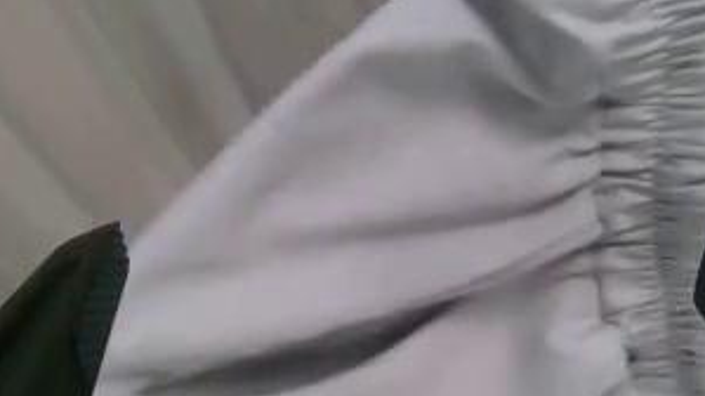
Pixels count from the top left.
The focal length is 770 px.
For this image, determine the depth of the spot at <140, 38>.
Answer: 132.2 cm
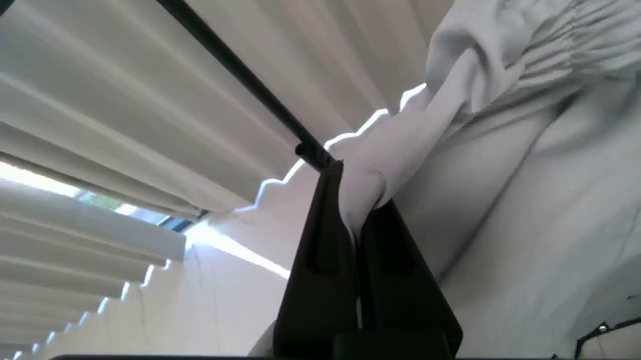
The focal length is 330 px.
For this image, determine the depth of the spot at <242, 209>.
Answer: 166.3 cm
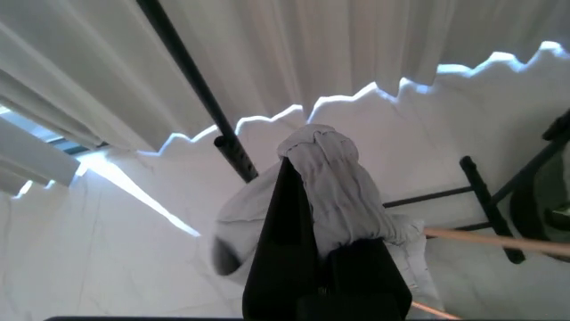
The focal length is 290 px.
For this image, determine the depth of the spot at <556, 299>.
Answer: 89.8 cm
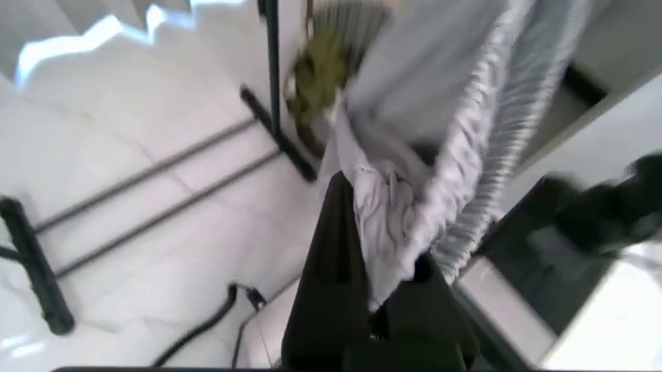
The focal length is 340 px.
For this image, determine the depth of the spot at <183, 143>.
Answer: 103.6 cm
